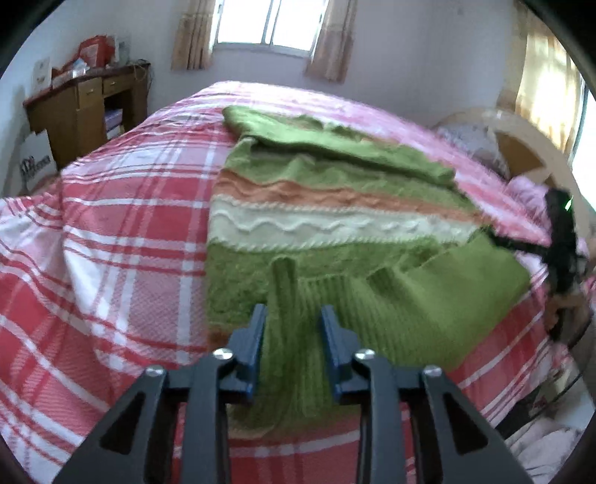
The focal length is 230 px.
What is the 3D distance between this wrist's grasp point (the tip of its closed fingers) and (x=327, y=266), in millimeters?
42

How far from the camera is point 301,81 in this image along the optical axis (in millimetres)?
1735

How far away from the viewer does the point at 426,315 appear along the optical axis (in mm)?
117

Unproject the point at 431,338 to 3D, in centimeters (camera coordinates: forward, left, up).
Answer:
(10.8, -8.3, -5.0)

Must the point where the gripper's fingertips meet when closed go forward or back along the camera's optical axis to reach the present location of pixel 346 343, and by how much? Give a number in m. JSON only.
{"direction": "back", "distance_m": 0.041}

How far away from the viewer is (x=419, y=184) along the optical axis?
0.296 metres

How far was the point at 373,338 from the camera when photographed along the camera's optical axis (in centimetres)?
10.9

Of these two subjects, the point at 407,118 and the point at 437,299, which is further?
the point at 407,118

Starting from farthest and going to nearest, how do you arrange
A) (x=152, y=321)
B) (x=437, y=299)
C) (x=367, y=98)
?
(x=367, y=98) → (x=437, y=299) → (x=152, y=321)

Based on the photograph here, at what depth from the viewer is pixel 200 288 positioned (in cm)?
12.5

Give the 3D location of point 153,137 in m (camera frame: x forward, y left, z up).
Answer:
(0.242, 0.190, 0.161)

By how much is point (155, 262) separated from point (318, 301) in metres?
0.104

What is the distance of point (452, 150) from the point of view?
863 millimetres

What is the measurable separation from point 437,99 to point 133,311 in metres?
2.766

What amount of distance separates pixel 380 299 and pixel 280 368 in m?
0.071

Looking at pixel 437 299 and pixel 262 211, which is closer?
pixel 437 299

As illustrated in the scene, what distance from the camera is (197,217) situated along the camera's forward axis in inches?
6.12

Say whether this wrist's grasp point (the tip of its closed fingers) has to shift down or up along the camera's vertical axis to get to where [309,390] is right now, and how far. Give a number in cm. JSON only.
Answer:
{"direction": "down", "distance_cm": 3.1}

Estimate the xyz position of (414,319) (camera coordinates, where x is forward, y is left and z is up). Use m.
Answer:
(0.115, -0.072, -0.038)

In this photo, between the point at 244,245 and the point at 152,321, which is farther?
the point at 244,245

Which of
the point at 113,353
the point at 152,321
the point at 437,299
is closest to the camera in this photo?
the point at 113,353

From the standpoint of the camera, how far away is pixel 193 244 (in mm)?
141

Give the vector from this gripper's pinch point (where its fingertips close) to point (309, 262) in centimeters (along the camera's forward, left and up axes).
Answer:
(1.9, -1.2, 2.9)

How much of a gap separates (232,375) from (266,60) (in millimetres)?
2368

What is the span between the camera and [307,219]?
17.4 cm
